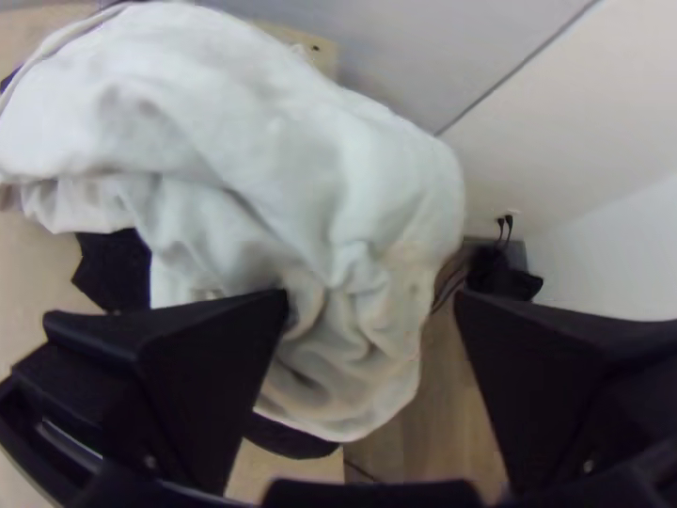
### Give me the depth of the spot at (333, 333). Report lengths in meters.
It's about 0.103 meters away.

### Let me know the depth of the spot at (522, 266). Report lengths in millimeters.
The spot at (522, 266) sits about 1303 millimeters away.

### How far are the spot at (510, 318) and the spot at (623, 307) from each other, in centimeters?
That's roughly 124.0 centimeters.

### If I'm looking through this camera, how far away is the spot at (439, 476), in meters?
Its depth is about 1.030 meters.

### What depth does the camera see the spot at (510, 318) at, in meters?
0.074 meters from the camera.

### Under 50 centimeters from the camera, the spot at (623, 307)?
No

